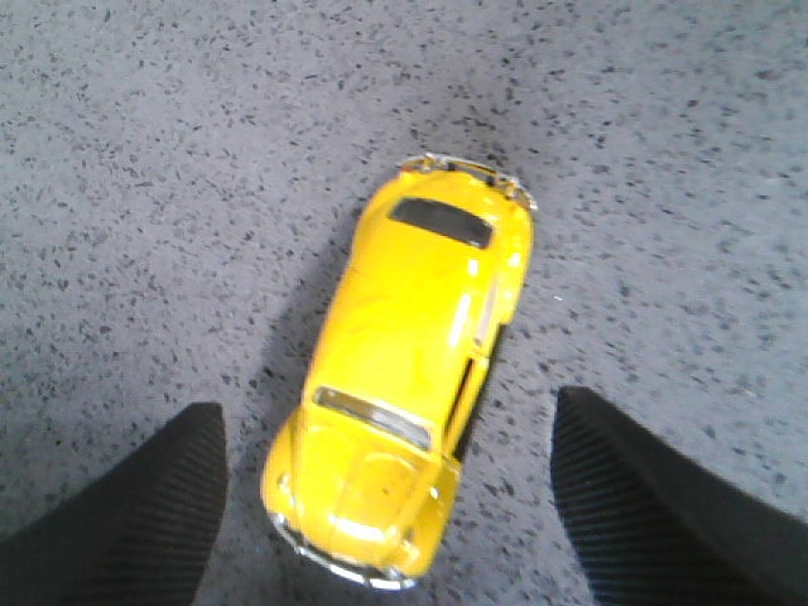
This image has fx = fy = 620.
The object referred to as the yellow beetle located at (x=407, y=368) is roughly 120 mm long.
The breadth of the yellow beetle located at (x=407, y=368) is about 43 mm.
When the yellow beetle located at (x=407, y=368) and the speckled grey table located at (x=152, y=190) are compared by camera distance, the farther is the speckled grey table.
